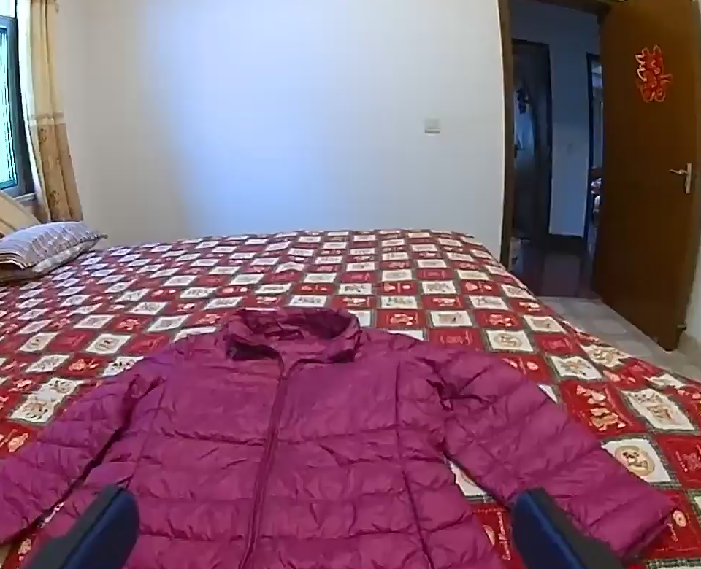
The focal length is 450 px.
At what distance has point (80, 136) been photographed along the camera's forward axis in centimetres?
229.7

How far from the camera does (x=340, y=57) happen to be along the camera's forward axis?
7.604 ft

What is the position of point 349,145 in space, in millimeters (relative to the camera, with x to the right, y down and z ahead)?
(2, -797, 2472)

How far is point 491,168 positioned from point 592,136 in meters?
2.343

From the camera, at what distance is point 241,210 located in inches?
100.83

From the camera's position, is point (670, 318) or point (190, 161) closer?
point (670, 318)

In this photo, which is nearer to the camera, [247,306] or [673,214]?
[247,306]

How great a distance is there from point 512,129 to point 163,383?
2470 millimetres

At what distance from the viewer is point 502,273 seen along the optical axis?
1166 mm

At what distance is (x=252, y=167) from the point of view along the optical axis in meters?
2.489

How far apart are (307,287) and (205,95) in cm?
184.2

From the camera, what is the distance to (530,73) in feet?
12.433

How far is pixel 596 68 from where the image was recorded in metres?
3.704

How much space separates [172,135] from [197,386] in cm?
226.0

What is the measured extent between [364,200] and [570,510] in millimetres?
2335

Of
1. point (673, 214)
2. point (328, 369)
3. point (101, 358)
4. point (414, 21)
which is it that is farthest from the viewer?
point (414, 21)

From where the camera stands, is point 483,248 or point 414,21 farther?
point 414,21

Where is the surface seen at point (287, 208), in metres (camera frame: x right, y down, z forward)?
(-0.359, -0.449, 2.565)

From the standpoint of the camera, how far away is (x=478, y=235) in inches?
103.91

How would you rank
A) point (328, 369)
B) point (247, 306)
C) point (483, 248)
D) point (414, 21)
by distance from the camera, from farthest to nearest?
point (414, 21) → point (483, 248) → point (247, 306) → point (328, 369)

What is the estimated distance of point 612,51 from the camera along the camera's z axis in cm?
222.5

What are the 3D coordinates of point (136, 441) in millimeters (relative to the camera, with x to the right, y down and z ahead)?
(-249, 175, 452)

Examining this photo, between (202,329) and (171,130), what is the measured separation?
2.002 metres
